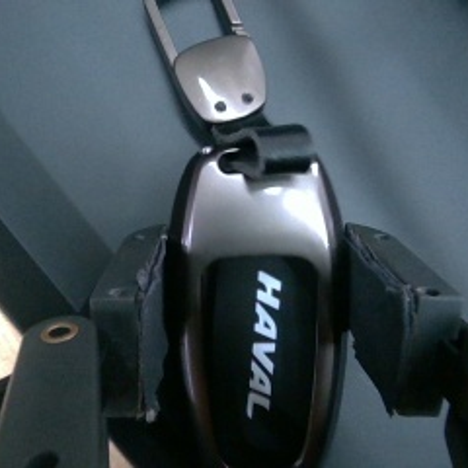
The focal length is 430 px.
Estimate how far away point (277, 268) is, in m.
0.08
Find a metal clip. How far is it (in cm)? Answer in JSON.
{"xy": [217, 75], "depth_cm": 10.7}
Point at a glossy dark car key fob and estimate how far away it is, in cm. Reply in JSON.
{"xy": [256, 301], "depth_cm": 8.5}
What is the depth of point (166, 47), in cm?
10.8
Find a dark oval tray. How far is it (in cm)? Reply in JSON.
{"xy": [429, 117], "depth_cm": 11.7}
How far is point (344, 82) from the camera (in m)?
0.12
